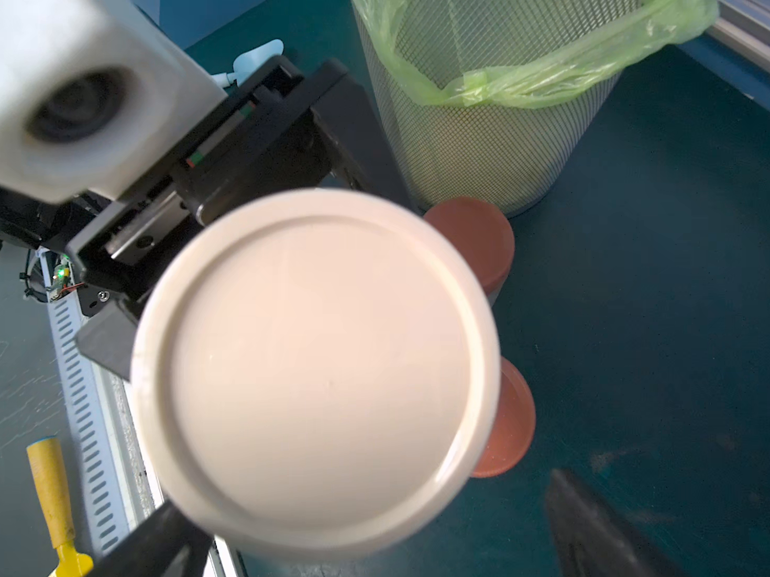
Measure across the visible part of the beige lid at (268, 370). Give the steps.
True size ≈ 7.3 cm
Edge pixels: (132, 363), (499, 384)
Size in the image = √((499 − 132)² + (384 − 363)²) = 368 px
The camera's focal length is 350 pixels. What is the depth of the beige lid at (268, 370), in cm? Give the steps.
Depth = focal length × true size ÷ size in the image = 350 × 7.3 ÷ 368 = 6.9 cm
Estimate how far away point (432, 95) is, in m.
0.228
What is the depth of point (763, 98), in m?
0.403
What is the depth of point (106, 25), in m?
0.050
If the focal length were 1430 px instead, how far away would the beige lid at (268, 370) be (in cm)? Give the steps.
Depth = focal length × true size ÷ size in the image = 1430 × 7.3 ÷ 368 = 28.4 cm
